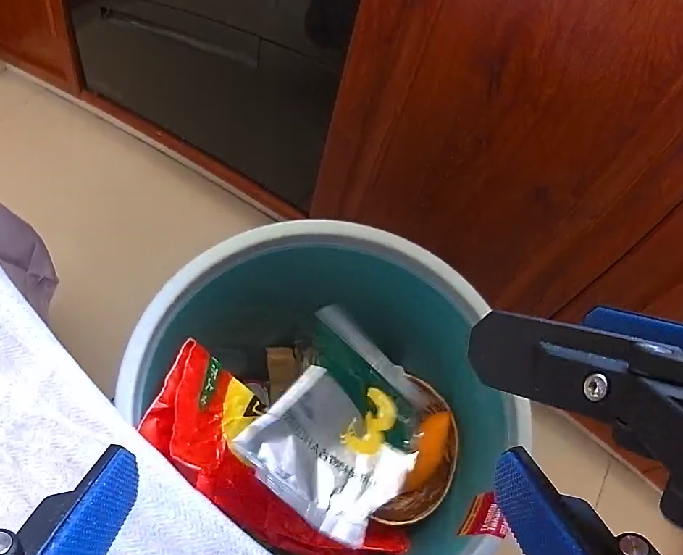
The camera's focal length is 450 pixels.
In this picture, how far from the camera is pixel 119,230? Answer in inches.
29.1
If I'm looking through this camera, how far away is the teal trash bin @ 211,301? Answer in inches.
10.3
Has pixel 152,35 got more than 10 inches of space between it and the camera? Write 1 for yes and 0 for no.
1
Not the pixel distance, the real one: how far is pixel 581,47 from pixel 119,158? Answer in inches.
33.0
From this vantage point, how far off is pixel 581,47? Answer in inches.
12.1
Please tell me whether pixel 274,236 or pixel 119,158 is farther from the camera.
pixel 119,158
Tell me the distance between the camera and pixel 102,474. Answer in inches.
3.4
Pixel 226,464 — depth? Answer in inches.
8.9
